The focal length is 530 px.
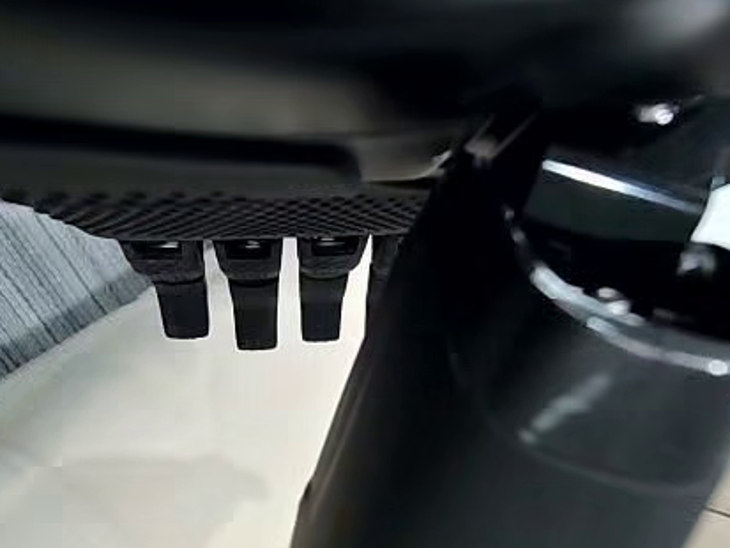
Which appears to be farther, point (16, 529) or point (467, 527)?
point (16, 529)

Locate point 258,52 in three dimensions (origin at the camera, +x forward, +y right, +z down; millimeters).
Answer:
(53, -11, -22)

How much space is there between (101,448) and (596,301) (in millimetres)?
253

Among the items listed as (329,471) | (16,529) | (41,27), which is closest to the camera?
(41,27)

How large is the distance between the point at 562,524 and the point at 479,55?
0.050 meters

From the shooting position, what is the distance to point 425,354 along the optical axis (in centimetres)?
6.3

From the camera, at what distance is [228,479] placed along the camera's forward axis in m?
0.284

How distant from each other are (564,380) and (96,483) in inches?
9.80

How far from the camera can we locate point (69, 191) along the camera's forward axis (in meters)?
0.066

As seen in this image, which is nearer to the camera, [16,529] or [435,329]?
[435,329]

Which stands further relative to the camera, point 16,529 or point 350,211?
point 16,529

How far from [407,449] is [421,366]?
0.010 m

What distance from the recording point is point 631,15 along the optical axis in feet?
0.177

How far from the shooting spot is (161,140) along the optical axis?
0.197 feet

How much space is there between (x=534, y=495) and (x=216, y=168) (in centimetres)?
5.2

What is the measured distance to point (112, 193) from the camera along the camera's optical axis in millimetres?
68

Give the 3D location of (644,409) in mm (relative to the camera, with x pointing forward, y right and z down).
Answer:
(56, 27, 13)

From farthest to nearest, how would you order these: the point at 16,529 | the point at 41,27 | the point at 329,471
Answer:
the point at 16,529, the point at 329,471, the point at 41,27

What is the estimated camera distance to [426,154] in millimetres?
68

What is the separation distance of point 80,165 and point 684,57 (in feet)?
0.219

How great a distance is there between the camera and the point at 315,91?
57mm

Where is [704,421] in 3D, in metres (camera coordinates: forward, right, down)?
(0.058, 0.034, 0.015)

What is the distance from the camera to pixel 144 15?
50 millimetres
